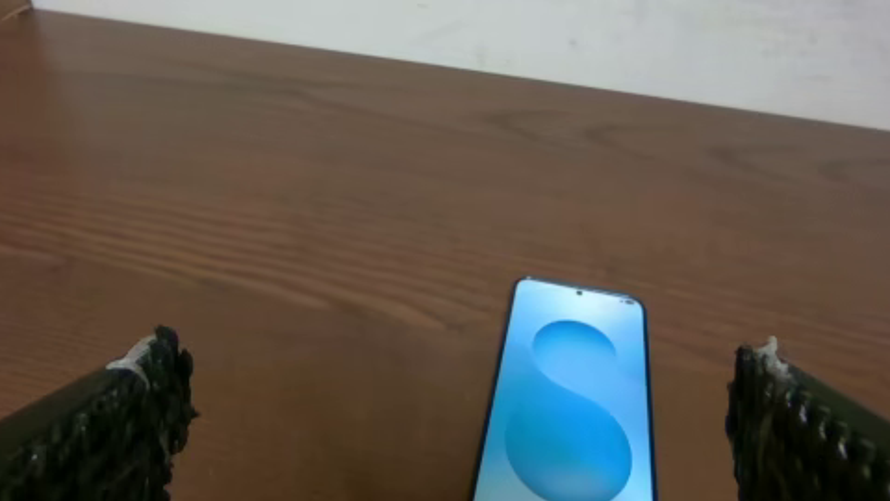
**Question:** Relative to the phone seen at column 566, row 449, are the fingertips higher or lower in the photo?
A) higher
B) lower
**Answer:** A) higher

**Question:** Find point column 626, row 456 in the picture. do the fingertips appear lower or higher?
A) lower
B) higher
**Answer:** B) higher

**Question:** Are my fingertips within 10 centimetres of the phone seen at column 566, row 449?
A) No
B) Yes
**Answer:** A) No

